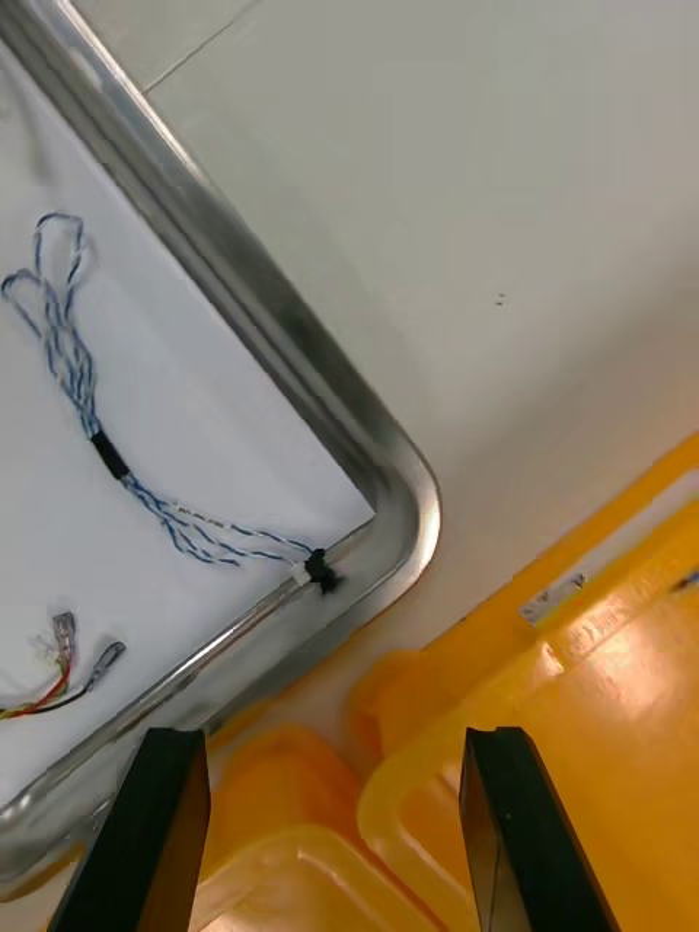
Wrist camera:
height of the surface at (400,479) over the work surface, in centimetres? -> 2.8 centimetres
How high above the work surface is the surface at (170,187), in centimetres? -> 3.1 centimetres
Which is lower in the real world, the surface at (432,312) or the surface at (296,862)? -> The surface at (432,312)
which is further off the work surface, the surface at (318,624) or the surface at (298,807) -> The surface at (298,807)
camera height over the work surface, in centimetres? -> 23.2 centimetres
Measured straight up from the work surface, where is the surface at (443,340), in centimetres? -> 0.0 centimetres
